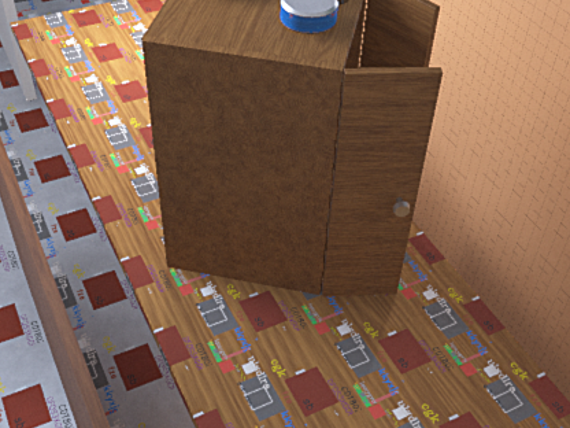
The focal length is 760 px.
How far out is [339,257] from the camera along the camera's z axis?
1321mm

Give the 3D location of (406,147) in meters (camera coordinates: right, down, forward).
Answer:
(0.185, -0.101, 1.157)

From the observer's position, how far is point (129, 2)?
2128mm

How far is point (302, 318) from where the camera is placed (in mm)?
1362

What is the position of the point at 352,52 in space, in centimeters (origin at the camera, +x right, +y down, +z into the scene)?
(12.1, -28.8, 135.9)

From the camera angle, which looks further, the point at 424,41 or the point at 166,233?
the point at 166,233

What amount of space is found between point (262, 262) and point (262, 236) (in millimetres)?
68

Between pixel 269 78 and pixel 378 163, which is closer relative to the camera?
pixel 269 78

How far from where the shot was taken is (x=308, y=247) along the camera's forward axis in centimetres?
132.0

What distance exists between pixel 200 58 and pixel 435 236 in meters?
1.195

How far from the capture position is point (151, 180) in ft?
5.276

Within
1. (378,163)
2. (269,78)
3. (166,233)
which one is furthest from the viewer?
(166,233)

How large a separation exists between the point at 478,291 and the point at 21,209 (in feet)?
3.930

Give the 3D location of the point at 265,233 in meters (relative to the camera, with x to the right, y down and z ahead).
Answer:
(-0.034, 0.034, 1.319)

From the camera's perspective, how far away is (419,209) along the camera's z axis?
2151 mm

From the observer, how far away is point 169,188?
4.239 feet

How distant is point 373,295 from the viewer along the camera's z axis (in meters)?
1.405

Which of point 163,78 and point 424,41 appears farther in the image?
point 424,41

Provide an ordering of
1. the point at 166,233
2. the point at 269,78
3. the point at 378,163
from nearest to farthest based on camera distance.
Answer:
the point at 269,78
the point at 378,163
the point at 166,233

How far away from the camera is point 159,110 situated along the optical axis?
3.863 ft

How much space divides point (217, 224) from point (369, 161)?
0.310 metres

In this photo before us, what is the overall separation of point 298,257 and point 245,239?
9.7 cm

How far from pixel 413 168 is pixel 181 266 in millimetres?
492
